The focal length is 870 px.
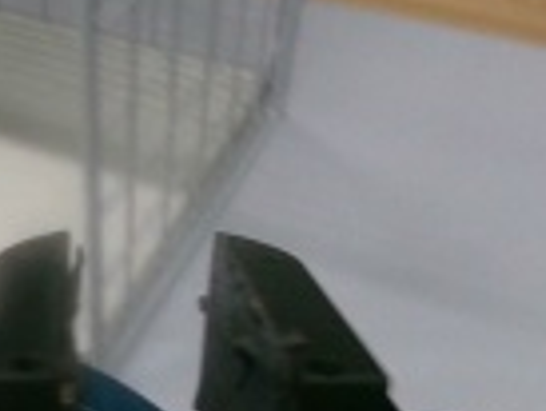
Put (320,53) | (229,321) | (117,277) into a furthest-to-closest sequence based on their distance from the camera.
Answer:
1. (320,53)
2. (117,277)
3. (229,321)

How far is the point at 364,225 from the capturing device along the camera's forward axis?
0.317m

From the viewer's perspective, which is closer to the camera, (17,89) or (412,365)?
(412,365)

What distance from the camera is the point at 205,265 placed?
0.292 metres

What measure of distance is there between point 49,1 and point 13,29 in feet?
0.159

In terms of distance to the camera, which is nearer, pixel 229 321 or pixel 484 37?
pixel 229 321

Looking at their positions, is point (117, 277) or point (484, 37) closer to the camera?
point (117, 277)

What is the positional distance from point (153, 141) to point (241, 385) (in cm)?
23.4

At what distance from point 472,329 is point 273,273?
20.1 centimetres

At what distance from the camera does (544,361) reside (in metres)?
0.281

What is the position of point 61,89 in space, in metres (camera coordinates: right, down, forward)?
(-0.083, -0.046, 0.336)

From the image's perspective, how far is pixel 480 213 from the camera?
328 mm

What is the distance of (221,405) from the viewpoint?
96 millimetres

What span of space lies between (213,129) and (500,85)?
0.429ft

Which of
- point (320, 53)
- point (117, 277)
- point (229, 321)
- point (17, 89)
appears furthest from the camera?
point (320, 53)

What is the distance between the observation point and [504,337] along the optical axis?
28.6 cm

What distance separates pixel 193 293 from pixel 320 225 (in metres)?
0.056

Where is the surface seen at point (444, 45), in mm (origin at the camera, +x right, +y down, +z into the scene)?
(70, -68, 411)

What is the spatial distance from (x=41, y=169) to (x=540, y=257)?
0.170 metres

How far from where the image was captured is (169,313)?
0.899 ft

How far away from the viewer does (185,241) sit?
0.973ft

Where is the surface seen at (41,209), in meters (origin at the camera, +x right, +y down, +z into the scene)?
(-0.077, 0.001, 0.285)

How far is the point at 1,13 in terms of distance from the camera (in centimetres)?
37.4
